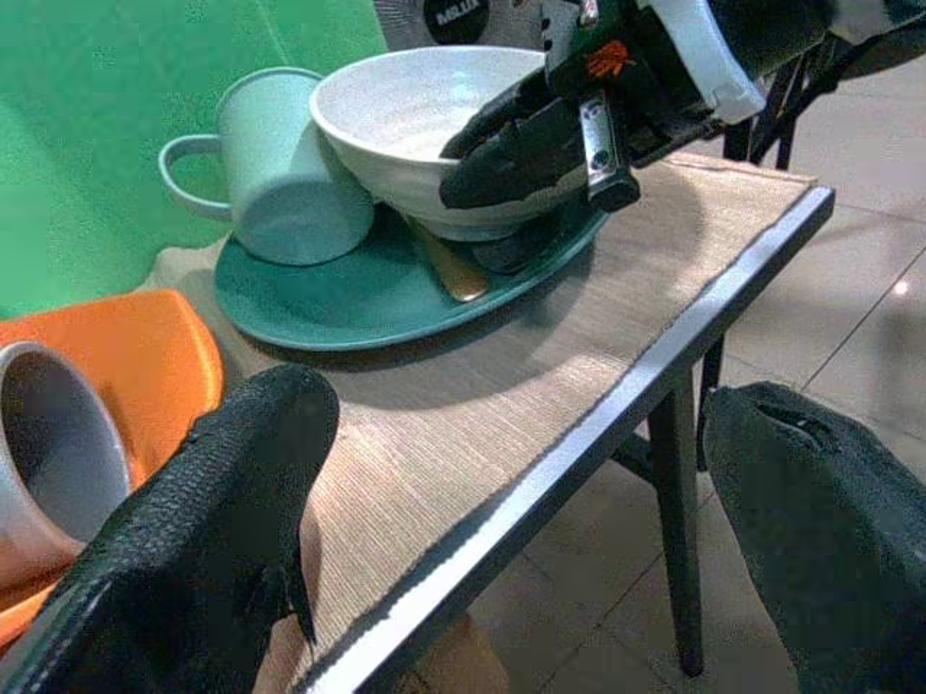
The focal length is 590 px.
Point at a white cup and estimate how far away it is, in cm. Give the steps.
Position in the image: (300, 210)
Edges: (227, 92), (297, 263)
Apparent size = √((297 - 227)² + (263 - 92)²) = 185 px
Actual size ≈ 9.3 cm
Depth = focal length × actual size / apparent size = 590 × 9.3 / 185 = 29.7 cm
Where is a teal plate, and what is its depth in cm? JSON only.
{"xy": [374, 297], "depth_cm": 29.5}
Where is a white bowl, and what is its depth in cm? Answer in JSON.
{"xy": [391, 109], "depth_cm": 31.7}
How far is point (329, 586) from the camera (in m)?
0.196
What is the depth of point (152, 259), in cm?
38.4
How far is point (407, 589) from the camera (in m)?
0.190
